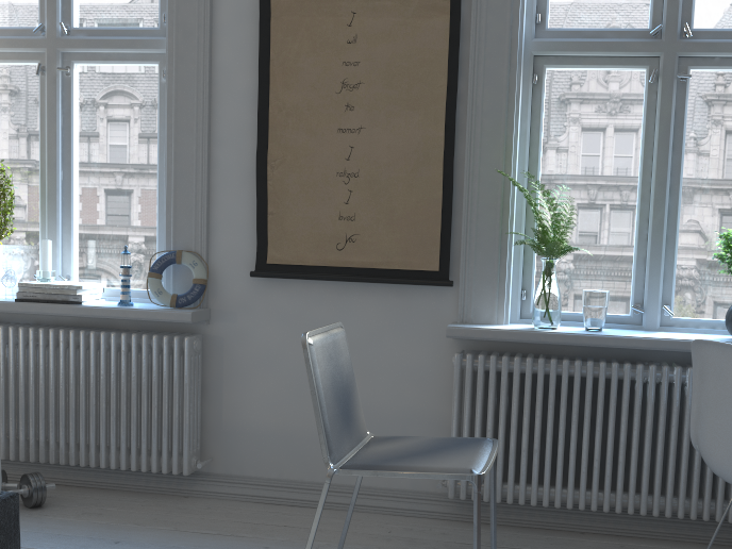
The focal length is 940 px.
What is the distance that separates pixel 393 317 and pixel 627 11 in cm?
142

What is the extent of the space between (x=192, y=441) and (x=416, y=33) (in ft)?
5.78

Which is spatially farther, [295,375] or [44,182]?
[44,182]

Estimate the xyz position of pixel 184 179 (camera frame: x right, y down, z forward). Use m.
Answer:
(-0.70, -0.37, 3.75)

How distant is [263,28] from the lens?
363 cm

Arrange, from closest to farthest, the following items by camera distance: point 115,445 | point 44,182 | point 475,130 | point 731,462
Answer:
point 731,462
point 475,130
point 115,445
point 44,182

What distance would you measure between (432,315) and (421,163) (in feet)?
1.86

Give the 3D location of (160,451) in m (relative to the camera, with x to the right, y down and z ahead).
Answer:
(-0.81, 0.70, 3.71)

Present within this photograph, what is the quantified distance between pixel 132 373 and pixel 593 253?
1828 millimetres

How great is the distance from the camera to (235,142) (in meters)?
3.71

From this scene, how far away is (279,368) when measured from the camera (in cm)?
371

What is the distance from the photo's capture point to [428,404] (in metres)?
3.58

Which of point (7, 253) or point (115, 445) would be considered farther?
point (7, 253)

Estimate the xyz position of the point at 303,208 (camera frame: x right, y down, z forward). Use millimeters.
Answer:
(-235, -250, 3627)

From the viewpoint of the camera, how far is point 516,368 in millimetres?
3354

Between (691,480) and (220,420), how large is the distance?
1817mm

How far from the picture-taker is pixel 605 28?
351 centimetres

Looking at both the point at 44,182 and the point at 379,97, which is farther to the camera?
the point at 44,182

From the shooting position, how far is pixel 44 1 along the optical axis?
3980 millimetres

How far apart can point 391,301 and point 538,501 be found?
944 millimetres

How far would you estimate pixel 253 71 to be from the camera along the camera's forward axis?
3688 millimetres

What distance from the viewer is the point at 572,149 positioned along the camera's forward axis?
3.55m

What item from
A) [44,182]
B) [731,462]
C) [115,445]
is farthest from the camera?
[44,182]
